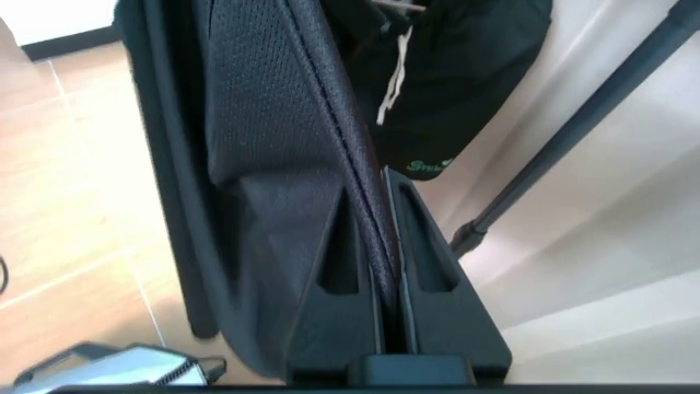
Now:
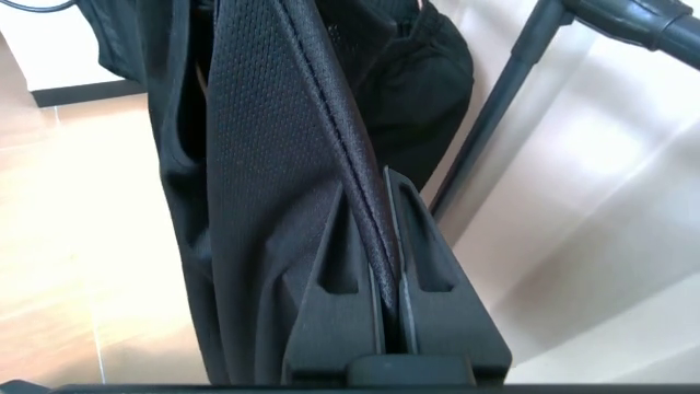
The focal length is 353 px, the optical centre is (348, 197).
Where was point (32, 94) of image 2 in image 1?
[22, 49]
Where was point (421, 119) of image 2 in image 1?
[483, 70]
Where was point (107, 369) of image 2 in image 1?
[160, 323]
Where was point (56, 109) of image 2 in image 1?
[50, 63]
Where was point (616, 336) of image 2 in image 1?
[679, 287]
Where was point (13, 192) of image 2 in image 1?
[30, 158]
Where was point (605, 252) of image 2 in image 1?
[680, 206]
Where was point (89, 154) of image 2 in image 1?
[96, 111]
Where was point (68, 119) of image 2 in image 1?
[65, 72]
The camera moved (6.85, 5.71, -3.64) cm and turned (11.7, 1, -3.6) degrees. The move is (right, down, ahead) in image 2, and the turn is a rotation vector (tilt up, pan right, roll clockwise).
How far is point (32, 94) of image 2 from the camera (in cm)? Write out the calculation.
Same point in image 1: (22, 49)
Lens distortion: too large to triangulate
Estimated depth ≈ 143.2 cm
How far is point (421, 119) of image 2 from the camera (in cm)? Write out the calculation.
Same point in image 1: (483, 70)
Lens distortion: small
Without the rotation = (483, 70) rotated by (-11.7, -1, 3.6) degrees = (475, 155)
Disparity in x = 475 - 421 = 54 px
Pixels from centre = 475 - 348 = 127 px
Depth = (focal length × move right - pixels from centre × move ahead) / disparity = (353 × 6.85 - 127 × (-3.64)) / 54 = (2418.05 - (-462.28)) / 54 = 2880.33 / 54 = 53.3 cm
